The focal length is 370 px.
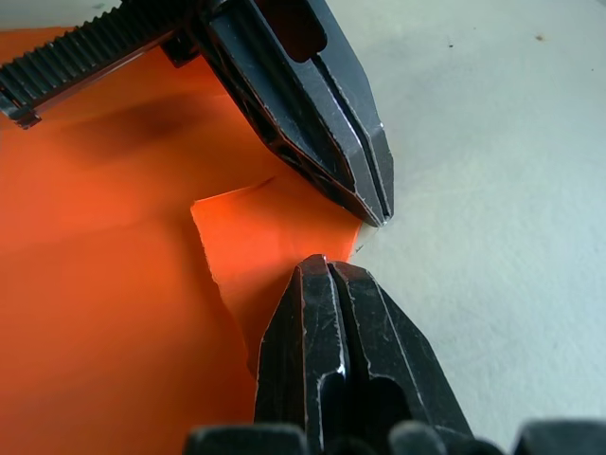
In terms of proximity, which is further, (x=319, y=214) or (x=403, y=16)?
(x=403, y=16)

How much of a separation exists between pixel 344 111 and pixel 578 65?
0.134m

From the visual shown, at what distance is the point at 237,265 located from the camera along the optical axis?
9.9cm

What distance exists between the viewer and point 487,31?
0.166 meters

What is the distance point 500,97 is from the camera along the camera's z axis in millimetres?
148

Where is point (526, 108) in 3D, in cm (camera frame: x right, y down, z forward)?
(8.9, -4.6, 14.6)

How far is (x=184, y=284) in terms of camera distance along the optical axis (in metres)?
0.102

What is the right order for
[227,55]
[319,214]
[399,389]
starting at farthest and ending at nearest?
[319,214] → [227,55] → [399,389]

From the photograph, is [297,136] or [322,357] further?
[297,136]

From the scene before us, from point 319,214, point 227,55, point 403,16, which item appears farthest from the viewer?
point 403,16

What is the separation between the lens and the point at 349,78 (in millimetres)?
97

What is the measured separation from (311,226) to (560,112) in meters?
0.115

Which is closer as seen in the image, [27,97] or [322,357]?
[322,357]

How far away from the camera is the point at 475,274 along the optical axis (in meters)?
0.108

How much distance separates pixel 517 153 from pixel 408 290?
0.071 metres

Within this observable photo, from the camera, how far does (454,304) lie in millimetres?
103

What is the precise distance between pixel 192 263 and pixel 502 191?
0.337 ft

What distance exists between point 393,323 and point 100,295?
7.6 cm

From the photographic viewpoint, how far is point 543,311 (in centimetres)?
10.3

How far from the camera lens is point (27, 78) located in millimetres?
92

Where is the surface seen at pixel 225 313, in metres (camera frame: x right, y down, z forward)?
(-0.021, 0.024, 0.101)

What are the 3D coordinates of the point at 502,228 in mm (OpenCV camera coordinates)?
(63, 1, 117)

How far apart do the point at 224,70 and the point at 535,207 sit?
107mm
